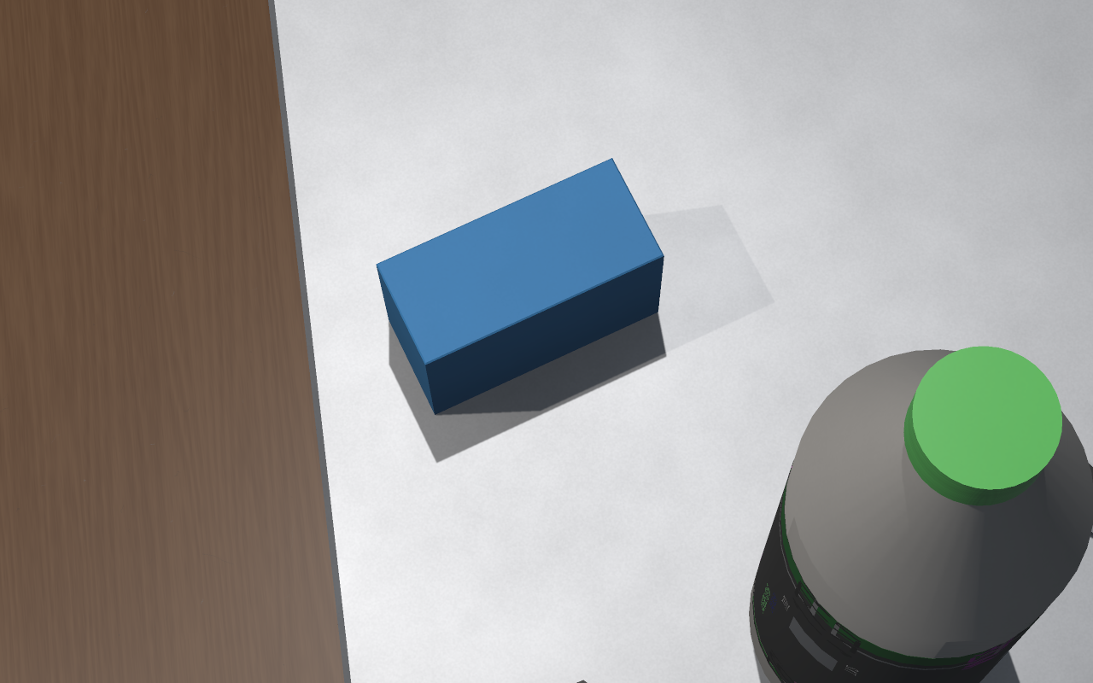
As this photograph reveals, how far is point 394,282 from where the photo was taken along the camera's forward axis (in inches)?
25.39

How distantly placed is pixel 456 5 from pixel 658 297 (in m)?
0.117

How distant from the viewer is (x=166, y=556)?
130.0 centimetres

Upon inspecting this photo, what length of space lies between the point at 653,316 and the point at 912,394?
0.627ft

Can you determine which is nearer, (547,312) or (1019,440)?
(1019,440)

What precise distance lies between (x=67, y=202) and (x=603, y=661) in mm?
782

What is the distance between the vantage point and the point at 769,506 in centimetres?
67.3

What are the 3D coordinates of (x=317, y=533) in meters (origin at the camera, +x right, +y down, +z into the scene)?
(-0.126, 0.105, 1.303)

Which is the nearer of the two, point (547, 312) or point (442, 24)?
point (547, 312)

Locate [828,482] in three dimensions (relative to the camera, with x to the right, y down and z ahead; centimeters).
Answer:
(6.2, 3.1, 52.1)

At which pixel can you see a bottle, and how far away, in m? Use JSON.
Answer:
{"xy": [922, 522], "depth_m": 0.499}

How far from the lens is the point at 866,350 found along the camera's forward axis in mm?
688

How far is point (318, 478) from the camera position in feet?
4.308

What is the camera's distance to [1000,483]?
0.472 m

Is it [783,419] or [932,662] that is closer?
[932,662]

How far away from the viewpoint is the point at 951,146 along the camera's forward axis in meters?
0.707

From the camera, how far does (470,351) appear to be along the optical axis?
2.116 feet

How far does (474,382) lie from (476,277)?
3.9cm
